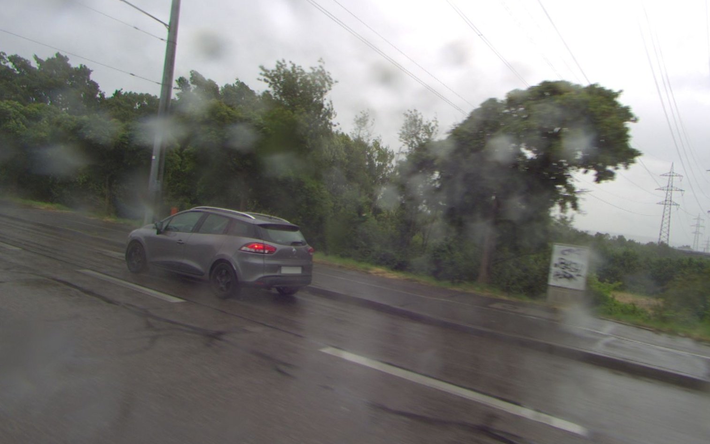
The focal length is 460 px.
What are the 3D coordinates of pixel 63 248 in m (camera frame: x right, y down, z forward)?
(-7.19, 0.63, 12.14)

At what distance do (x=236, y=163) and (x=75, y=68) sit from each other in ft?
126

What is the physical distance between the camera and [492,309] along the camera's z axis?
909 cm

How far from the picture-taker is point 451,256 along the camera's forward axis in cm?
1549

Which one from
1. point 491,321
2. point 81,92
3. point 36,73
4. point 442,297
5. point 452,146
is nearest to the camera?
point 491,321

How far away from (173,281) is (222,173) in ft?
29.8

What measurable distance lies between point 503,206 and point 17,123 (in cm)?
2590

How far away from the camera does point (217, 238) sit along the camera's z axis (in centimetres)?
822

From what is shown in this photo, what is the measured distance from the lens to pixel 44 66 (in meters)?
46.0

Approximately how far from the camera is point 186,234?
8.77 m

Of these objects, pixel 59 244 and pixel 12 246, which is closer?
pixel 12 246

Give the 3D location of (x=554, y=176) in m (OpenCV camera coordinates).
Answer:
(4.33, -0.95, 9.76)

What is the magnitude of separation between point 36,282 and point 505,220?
30.6ft

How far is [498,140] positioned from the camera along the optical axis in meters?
9.51

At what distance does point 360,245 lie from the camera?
16809mm

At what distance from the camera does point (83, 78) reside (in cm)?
4682

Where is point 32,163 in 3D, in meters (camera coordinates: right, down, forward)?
(-17.80, -3.09, 27.40)

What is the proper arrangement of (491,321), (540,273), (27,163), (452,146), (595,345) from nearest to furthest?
(595,345)
(491,321)
(452,146)
(540,273)
(27,163)

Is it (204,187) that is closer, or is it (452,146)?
(452,146)

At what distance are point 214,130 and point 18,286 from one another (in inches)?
340

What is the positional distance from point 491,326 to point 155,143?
16.7 meters

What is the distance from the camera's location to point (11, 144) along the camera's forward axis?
26419 mm
